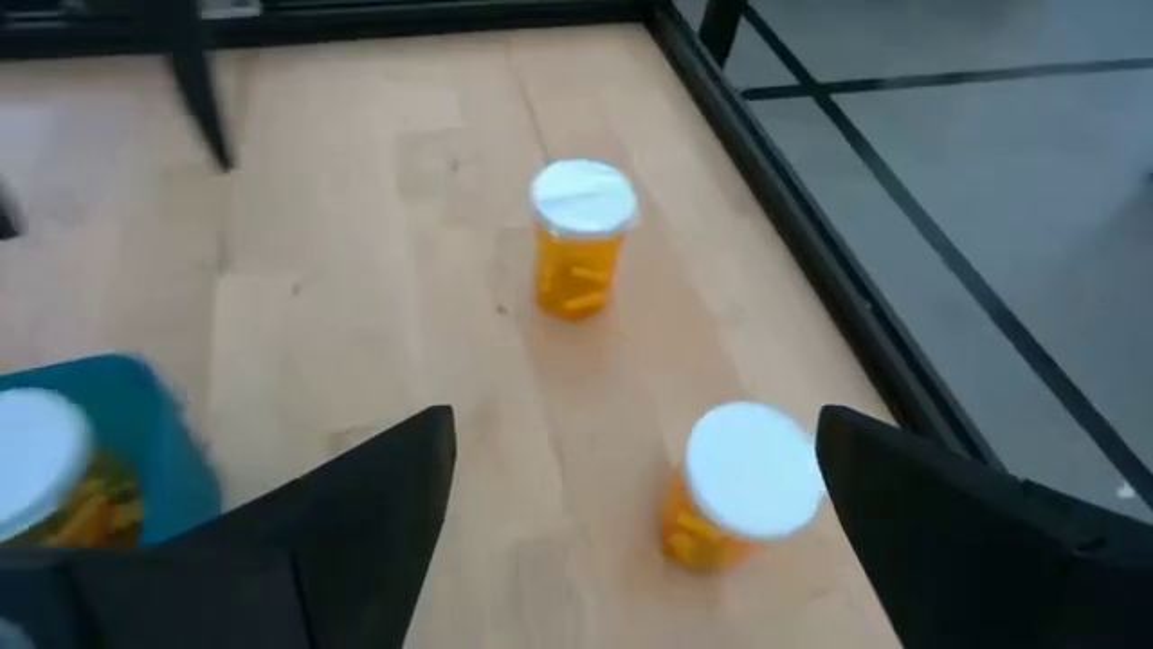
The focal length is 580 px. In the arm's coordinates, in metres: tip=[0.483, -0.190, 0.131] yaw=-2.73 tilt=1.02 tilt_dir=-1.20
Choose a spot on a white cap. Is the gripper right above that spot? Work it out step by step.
White cap: pixel (750, 460)
Spot straight below the gripper: (579, 600)
Gap right in the image: about 0.050 m
Gap up in the image: about 0.029 m
Image right, in the arm's axes = (cos(yaw), sin(yaw)) = (cos(-2.73), sin(-2.73)) = (-0.916, -0.400)
Image up, in the arm's axes = (-sin(yaw), cos(yaw)) = (0.400, -0.916)
Move = gap right * image right + gap up * image up = 0.050 * (-0.916, -0.400) + 0.029 * (0.400, -0.916) = (-0.034, -0.047) m
New position = tip + move = (0.483, -0.190) + (-0.034, -0.047) = (0.449, -0.237) m
Distance to move = sqrt((-0.034)^2 + (-0.047)^2) = 0.058 m
Lined up (within 0.02 m)? 0.058 >= 0.02, so no
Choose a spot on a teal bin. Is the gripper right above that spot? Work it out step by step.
Teal bin: pixel (110, 384)
Spot straight below the gripper: (579, 600)
Gap right in the image: about -0.157 m
Gap up in the image: about 0.047 m
Image right, in the arm's axes = (cos(yaw), sin(yaw)) = (cos(-2.73), sin(-2.73)) = (-0.916, -0.400)
Image up, in the arm's axes = (-sin(yaw), cos(yaw)) = (0.400, -0.916)
Move = gap right * image right + gap up * image up = -0.157 * (-0.916, -0.400) + 0.047 * (0.400, -0.916) = (0.163, 0.020) m
New position = tip + move = (0.483, -0.190) + (0.163, 0.020) = (0.646, -0.170) m
Distance to move = sqrt(0.163^2 + 0.020^2) = 0.164 m
Lined up (within 0.02 m)? 0.164 >= 0.02, so no
